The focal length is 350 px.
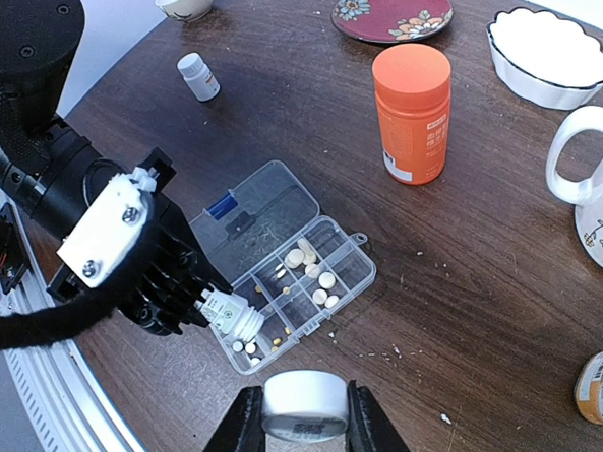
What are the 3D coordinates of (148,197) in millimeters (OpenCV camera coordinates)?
(-58, -11, 122)

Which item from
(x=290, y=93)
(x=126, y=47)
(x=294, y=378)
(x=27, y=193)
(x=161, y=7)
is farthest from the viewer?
(x=126, y=47)

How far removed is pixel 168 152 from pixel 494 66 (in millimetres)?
388

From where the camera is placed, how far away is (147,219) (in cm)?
11.3

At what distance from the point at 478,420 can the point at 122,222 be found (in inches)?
9.51

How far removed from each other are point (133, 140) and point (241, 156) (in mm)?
184

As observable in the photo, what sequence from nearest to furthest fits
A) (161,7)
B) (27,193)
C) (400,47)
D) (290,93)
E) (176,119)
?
(27,193) < (400,47) < (290,93) < (176,119) < (161,7)

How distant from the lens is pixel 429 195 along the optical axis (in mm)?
271

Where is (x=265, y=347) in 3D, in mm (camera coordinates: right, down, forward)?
(-27, 92, 247)

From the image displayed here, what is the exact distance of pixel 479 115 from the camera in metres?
0.290

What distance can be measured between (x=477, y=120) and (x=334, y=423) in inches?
11.89

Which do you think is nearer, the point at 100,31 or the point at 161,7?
the point at 161,7

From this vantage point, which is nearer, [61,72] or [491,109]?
[61,72]

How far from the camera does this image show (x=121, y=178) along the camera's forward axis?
0.432ft

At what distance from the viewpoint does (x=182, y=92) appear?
431 mm

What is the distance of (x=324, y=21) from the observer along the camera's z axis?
1.372 ft

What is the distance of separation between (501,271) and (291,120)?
24.7cm

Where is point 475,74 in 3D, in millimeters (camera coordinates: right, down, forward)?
(187, -161, 313)

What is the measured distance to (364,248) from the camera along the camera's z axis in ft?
0.875

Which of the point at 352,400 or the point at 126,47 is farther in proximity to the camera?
the point at 126,47

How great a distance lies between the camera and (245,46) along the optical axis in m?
0.440

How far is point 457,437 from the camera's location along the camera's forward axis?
0.188 meters

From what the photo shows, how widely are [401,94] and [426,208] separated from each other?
107mm
